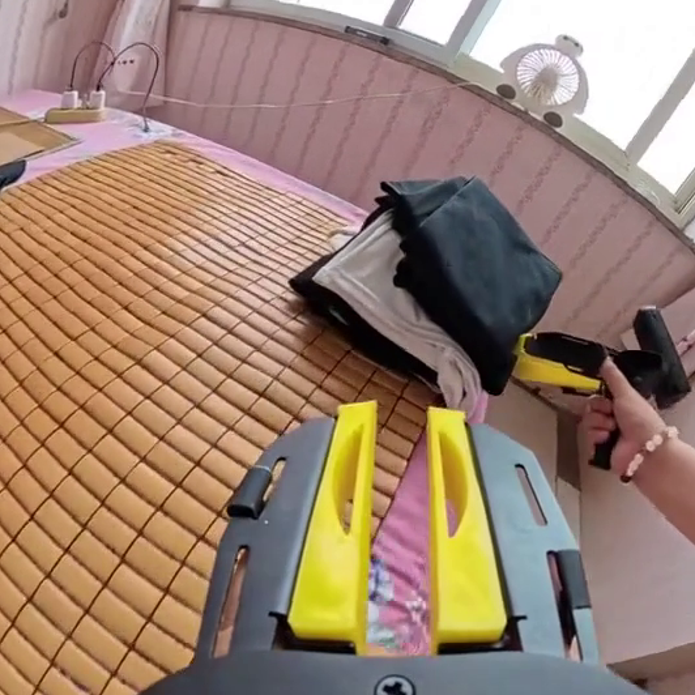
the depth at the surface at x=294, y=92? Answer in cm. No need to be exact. 128 cm
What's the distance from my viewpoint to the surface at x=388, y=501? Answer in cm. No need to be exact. 33 cm
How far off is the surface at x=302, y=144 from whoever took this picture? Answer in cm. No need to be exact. 139 cm
